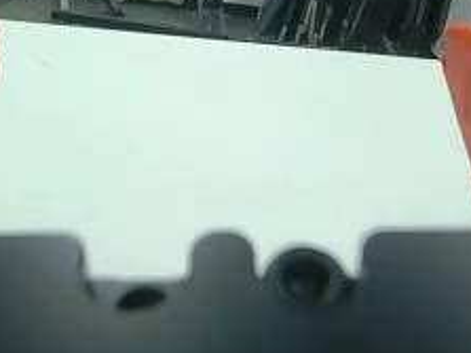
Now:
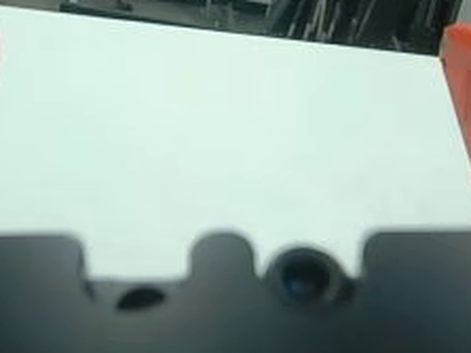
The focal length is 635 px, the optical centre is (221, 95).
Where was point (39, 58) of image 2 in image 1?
[33, 64]
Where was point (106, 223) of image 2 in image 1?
[106, 224]
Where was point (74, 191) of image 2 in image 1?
[70, 201]
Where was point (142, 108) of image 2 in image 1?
[136, 116]
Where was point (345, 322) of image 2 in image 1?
on the gripper
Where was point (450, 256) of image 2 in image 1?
on the gripper
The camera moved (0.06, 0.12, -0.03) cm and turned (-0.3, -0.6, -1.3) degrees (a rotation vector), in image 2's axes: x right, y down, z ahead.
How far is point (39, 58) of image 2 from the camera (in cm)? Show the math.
Match in image 1: (33, 64)
Lens distortion: small
With the camera's turn undone = (33, 64) rotated by (0.3, 0.6, 1.3) degrees = (41, 57)
Disparity in x = 41 - 39 = 2 px, too small to triangulate
Depth by eye ~ 50.6 cm
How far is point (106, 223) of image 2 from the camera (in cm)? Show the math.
Match in image 1: (106, 224)
Lens distortion: small
With the camera's turn undone = (106, 224) rotated by (0.3, 0.6, 1.3) degrees = (110, 218)
Disparity in y = 218 - 223 = -5 px, too small to triangulate
Depth by eye ~ 30.4 cm
